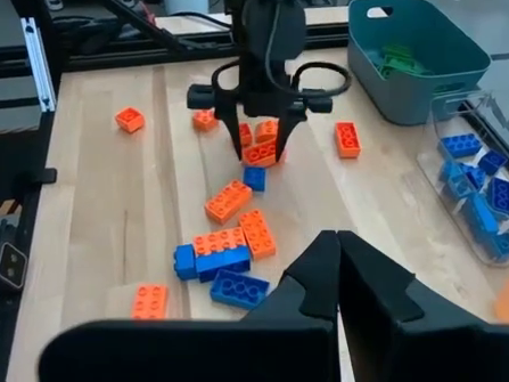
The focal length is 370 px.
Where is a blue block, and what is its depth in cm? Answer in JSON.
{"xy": [238, 290], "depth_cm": 43.3}
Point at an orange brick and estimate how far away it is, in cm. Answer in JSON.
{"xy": [259, 235], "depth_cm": 48.1}
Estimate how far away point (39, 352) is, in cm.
39.0
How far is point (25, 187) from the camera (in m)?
0.519
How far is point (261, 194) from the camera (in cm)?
54.8
